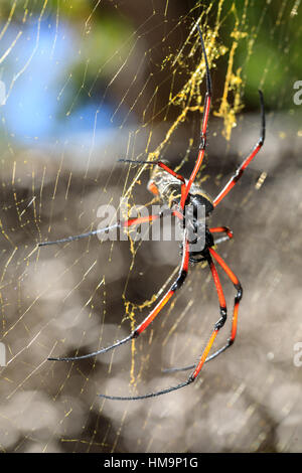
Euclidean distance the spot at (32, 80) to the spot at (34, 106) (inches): 0.3
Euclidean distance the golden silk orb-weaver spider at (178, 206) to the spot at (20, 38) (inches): 2.5
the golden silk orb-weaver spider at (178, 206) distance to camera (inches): 6.2
